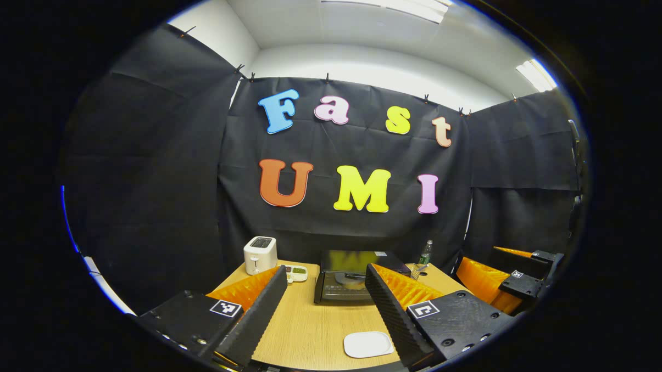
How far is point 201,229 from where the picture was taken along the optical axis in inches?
29.33

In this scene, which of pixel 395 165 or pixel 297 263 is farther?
pixel 395 165

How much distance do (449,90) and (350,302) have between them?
2.025 meters

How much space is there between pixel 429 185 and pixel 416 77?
1.169 meters

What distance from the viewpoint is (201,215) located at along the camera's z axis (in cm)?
75.5

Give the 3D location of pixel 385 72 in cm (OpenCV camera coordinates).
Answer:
(47.3, -113.4, 118.0)

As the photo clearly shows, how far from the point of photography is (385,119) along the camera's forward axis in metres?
1.105

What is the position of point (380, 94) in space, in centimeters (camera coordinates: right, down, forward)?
(37.3, -78.3, 111.7)

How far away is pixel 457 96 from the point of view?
3.836 ft

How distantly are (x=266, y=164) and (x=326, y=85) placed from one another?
0.778m

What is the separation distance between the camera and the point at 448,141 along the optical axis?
42.84 inches

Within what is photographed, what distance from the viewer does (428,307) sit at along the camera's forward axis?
5.8 centimetres

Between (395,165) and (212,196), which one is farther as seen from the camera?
(395,165)

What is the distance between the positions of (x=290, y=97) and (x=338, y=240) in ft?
3.677

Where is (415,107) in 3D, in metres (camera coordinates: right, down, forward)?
(0.647, -0.689, 1.114)

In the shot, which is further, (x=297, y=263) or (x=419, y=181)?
(x=419, y=181)

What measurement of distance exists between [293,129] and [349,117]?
383mm

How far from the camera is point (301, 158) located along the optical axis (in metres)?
1.052

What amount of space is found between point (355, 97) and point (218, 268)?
1605mm

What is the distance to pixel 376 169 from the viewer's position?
1100 millimetres

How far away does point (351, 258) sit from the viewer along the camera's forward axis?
63.5cm
